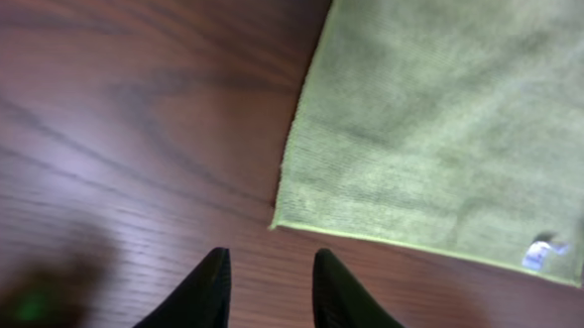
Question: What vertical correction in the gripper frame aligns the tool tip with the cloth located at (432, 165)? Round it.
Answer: 4 centimetres down

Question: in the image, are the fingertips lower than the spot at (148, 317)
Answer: No

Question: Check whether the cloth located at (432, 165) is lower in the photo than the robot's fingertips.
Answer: No

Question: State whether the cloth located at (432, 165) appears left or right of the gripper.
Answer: Right

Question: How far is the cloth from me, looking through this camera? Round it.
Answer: Around 24 centimetres

